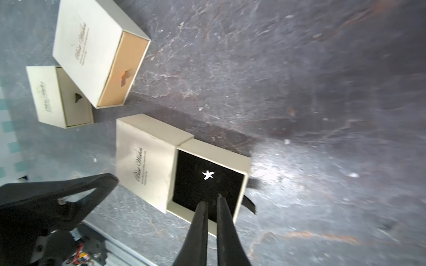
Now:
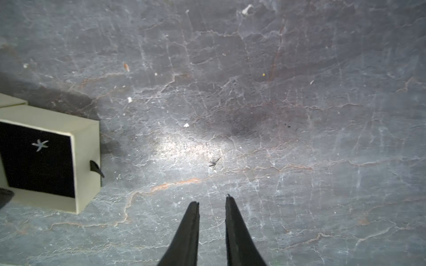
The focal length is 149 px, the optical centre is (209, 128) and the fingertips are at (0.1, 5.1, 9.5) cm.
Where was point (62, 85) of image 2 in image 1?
[225, 125]
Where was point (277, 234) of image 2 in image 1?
out of view
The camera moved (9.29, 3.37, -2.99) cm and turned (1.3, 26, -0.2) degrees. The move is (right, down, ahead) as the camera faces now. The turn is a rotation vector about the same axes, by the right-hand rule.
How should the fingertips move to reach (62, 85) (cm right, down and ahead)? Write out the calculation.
Same point in image 1: (225, 125)
Lens distortion: small
Corrected for the turn = (225, 125) rotated by (-1.3, -26, 0.2) degrees = (155, 128)
Disparity in x = 155 - 62 = 93 px
Pixels from centre = 155 - 209 = -54 px
Depth = (focal length * move right - pixels from centre * move ahead) / disparity = (149 * 9.29 - (-54) * (-2.99)) / 93 = (1384.21 - 161.46) / 93 = 1222.75 / 93 = 13.1 cm
Right of the camera ≈ -13.0 cm
Down from the camera ≈ -3.5 cm
Offset = (right, down, depth) - fingertips = (-13.0, -3.5, 13.1) - (0.1, 5.1, 9.5) = (-13.1, -8.6, 3.6) cm
Is that point where the fingertips would close? no
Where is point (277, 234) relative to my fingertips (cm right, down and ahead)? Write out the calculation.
Same point in image 1: out of view, so can't triangulate
Depth ≈ 17.4 cm
Right of the camera ≈ 7.9 cm
Down from the camera ≈ 11.5 cm
Offset = (right, down, depth) - fingertips = (7.9, 11.5, 17.4) - (0.1, 5.1, 9.5) = (7.8, 6.4, 7.9) cm
Is that point where the fingertips would close? no
